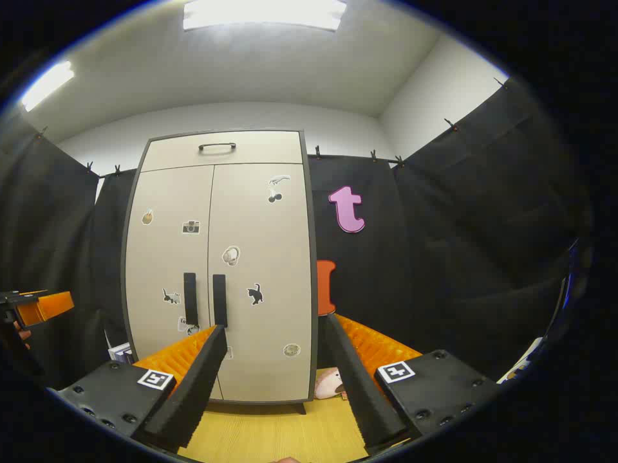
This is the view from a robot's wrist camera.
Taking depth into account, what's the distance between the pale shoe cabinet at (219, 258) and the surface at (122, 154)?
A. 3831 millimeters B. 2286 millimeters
B.
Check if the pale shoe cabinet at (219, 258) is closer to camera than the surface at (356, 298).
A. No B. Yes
B.
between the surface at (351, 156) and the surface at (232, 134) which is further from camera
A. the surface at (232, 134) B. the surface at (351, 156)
B.
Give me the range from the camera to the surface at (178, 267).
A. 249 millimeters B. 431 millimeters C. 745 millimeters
B.
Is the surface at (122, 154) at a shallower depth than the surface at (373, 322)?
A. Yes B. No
B.
